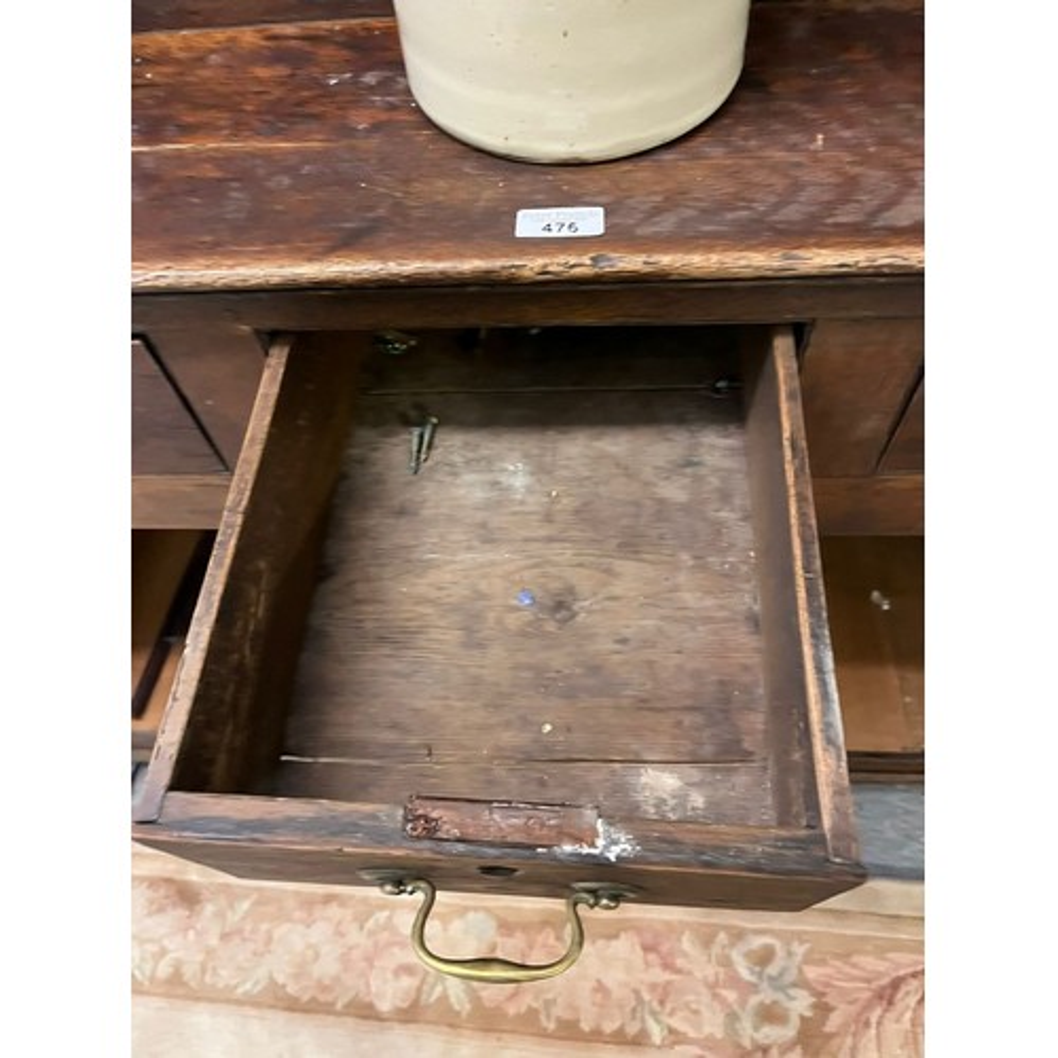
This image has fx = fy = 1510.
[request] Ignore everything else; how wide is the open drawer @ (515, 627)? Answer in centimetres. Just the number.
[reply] 31.9
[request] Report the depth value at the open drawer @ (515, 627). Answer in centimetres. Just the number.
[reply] 88.0
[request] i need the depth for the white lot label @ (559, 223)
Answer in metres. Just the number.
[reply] 0.796
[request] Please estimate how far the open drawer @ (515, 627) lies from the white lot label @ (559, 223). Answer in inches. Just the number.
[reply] 9.3
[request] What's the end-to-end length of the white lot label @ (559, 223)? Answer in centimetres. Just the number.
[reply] 4.7
